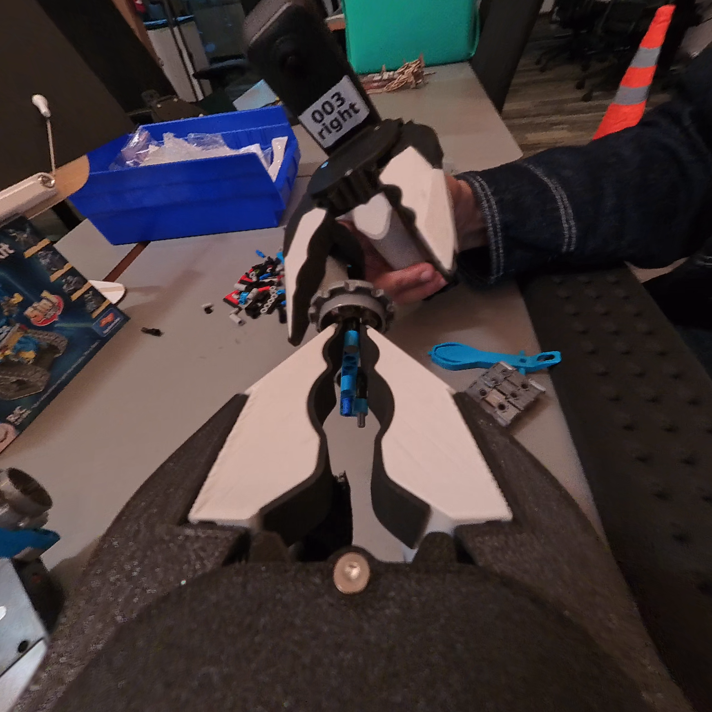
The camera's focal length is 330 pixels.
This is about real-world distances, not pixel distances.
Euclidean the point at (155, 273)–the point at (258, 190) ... 17.6 cm
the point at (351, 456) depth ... 24.2 cm
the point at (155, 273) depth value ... 44.0 cm
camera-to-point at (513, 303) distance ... 32.6 cm
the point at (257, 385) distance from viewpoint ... 9.8 cm
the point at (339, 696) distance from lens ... 3.9 cm
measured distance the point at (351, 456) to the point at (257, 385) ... 16.0 cm
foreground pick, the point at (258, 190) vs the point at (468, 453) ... the point at (468, 453)
